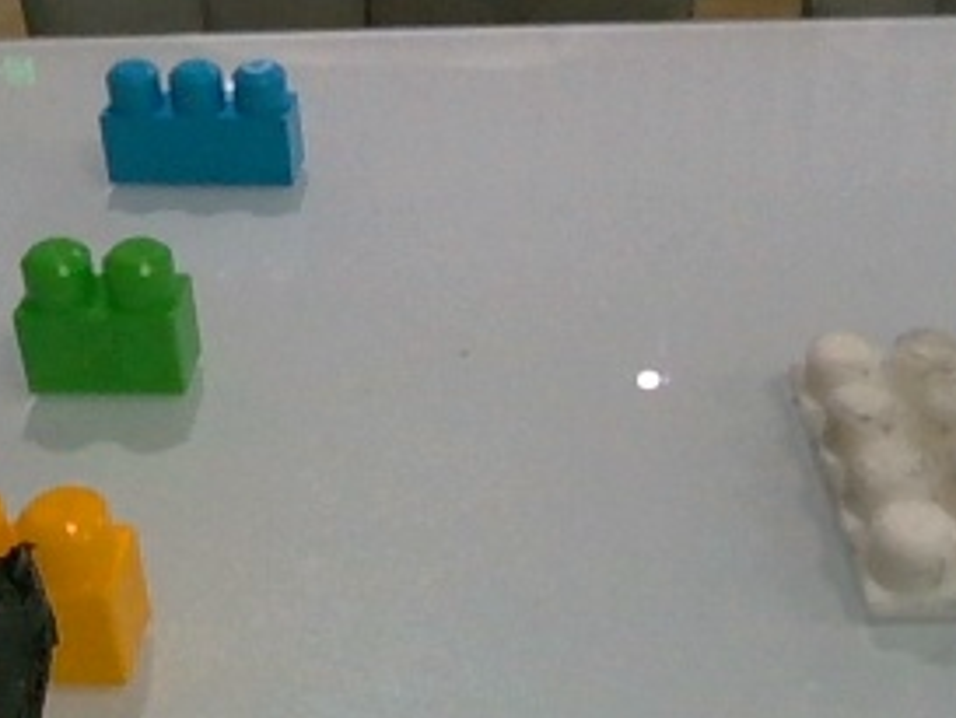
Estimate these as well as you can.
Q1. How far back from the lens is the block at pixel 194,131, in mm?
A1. Seen from the camera, the block at pixel 194,131 lies at a depth of 705mm.

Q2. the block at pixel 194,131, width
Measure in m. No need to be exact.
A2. The physical width of the block at pixel 194,131 comes out to 0.06m.

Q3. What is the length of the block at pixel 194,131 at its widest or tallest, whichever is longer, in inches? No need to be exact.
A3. Measured along its longest side, the block at pixel 194,131 is about 4in.

